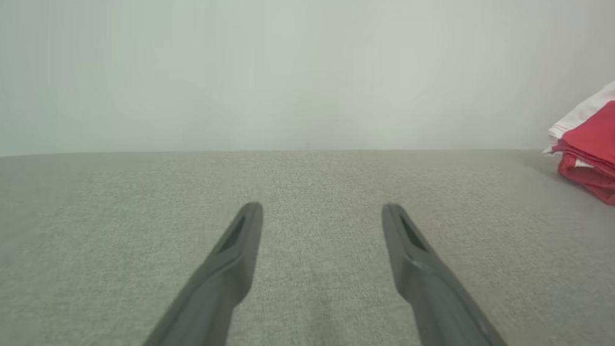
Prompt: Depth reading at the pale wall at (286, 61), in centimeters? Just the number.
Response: 47.9

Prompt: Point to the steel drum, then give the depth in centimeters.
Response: Can't see any steel drum

